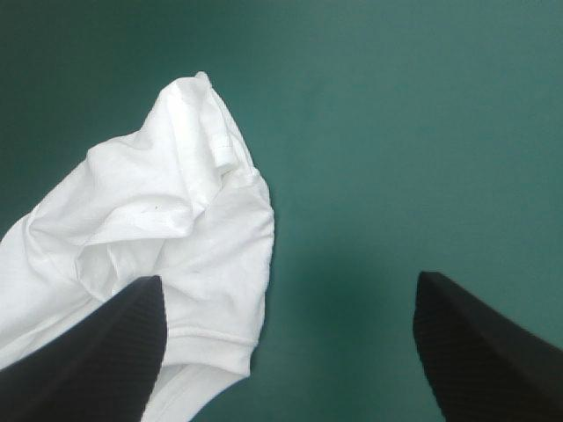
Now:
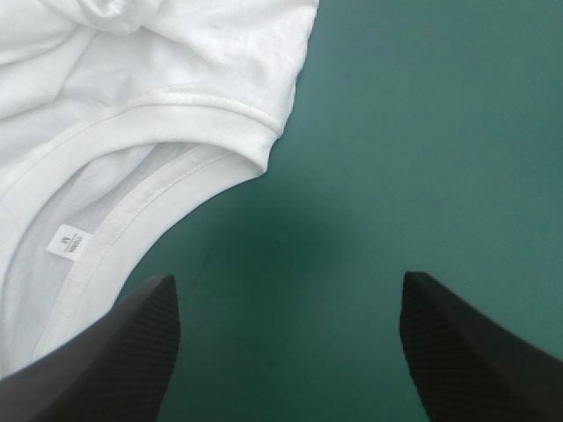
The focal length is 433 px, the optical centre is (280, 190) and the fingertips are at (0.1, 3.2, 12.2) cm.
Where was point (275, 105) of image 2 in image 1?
[245, 327]
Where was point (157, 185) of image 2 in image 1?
[168, 398]
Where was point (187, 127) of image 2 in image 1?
[183, 353]
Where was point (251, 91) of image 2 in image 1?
[226, 320]
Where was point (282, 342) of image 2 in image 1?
out of view
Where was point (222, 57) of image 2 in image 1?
[203, 294]
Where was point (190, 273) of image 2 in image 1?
out of view
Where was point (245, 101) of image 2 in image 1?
[222, 329]
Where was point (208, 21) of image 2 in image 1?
[190, 269]
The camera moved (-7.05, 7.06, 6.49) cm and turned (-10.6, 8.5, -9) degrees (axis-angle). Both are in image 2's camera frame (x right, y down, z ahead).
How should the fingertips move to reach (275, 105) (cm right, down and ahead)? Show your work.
In image 1: (245, 327)
Lens distortion: small
Corrected for the turn = (245, 327) rotated by (10.6, -8.5, 9) degrees = (167, 233)
Shift in y = 233 - 105 = 128 px
Pixels from centre = 233 - 190 = 43 px
Depth = (focal length * move down - pixels from centre * move ahead) / shift = (433 * 7.06 - 43 * 6.49) / 128 = (3056.98 - 279.07) / 128 = 2777.91 / 128 = 21.7 cm
Right of the camera = (x - centre x) * depth / focal length = (275 - 280) * 21.7 / 433 = -0.3 cm
Down from the camera = (y - centre y) * depth / focal length = (105 - 190) * 21.7 / 433 = -4.3 cm
Offset = (right, down, depth) - fingertips = (-0.3, -4.3, 21.7) - (0.1, 3.2, 12.2) = (-0.4, -7.5, 9.5) cm
Would the fingertips close on that exact spot? no
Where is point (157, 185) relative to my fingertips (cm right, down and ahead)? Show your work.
In image 1: (168, 398)
Lens distortion: small
Corrected for the turn = (168, 398) rotated by (10.6, -8.5, 9) degrees = (81, 291)
Shift in y = 291 - 185 = 106 px
Pixels from centre = 291 - 190 = 101 px
Depth = (focal length * move down - pixels from centre * move ahead) / shift = (433 * 7.06 - 101 * 6.49) / 106 = (3056.98 - 655.49) / 106 = 2401.49 / 106 = 22.7 cm
Right of the camera = (x - centre x) * depth / focal length = (157 - 280) * 22.7 / 433 = -6.4 cm
Down from the camera = (y - centre y) * depth / focal length = (185 - 190) * 22.7 / 433 = -0.3 cm
Offset = (right, down, depth) - fingertips = (-6.4, -0.3, 22.7) - (0.1, 3.2, 12.2) = (-6.5, -3.5, 10.5) cm
Would the fingertips close on that exact spot? no
